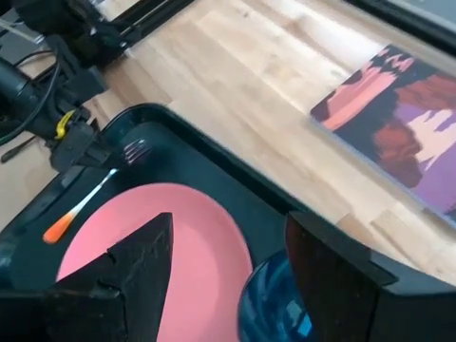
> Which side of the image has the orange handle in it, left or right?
left
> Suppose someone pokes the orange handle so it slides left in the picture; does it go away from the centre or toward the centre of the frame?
away from the centre
